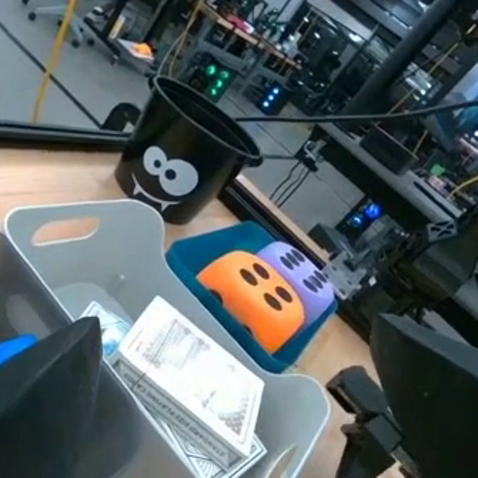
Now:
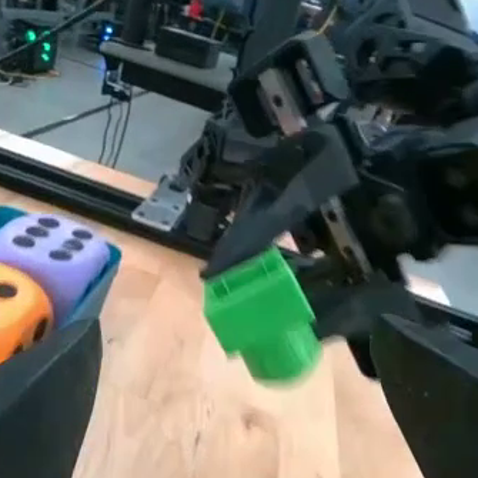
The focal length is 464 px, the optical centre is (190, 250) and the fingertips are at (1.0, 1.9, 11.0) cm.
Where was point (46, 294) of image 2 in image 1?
[303, 309]
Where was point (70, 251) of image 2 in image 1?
[315, 286]
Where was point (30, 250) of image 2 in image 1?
[291, 271]
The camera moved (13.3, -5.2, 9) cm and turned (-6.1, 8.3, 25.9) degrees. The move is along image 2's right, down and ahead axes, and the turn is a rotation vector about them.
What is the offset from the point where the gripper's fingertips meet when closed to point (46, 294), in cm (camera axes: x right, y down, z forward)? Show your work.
In image 1: (303, 309)
Lens distortion: small
With the camera's turn undone = (303, 309) rotated by (6.1, -8.3, -25.9) degrees = (239, 221)
Parallax in x = 239 − 46 = 193 px
Pixels from centre = 239 − 190 = 49 px
Depth = (focal length × move right − pixels from centre × move ahead) / parallax = (464 × 13.3 − 49 × 9) / 193 = (6171.2 − 441) / 193 = 5730.2 / 193 = 29.7 cm
Right of the camera = (x − centre x) × depth / focal length = (46 − 190) × 29.7 / 464 = -9.2 cm
Down from the camera = (y − centre y) × depth / focal length = (294 − 250) × 29.7 / 464 = 2.8 cm
Offset = (right, down, depth) − fingertips = (-9.2, 2.8, 29.7) − (1.0, 1.9, 11.0) = (-10.2, 0.9, 18.7) cm
Between the fingers? no
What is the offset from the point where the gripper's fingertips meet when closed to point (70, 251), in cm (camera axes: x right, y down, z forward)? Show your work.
In image 1: (315, 286)
Lens distortion: small
With the camera's turn undone = (315, 286) rotated by (6.1, -8.3, -25.9) degrees = (240, 196)
Parallax in x = 240 − 70 = 170 px
Pixels from centre = 240 − 190 = 50 px
Depth = (focal length × move right − pixels from centre × move ahead) / parallax = (464 × 13.3 − 50 × 9) / 170 = (6171.2 − 450) / 170 = 5721.2 / 170 = 33.7 cm
Right of the camera = (x − centre x) × depth / focal length = (70 − 190) × 33.7 / 464 = -8.7 cm
Down from the camera = (y − centre y) × depth / focal length = (251 − 250) × 33.7 / 464 = 0.1 cm
Offset = (right, down, depth) − fingertips = (-8.7, 0.1, 33.7) − (1.0, 1.9, 11.0) = (-9.7, -1.8, 22.7) cm
Between the fingers? no
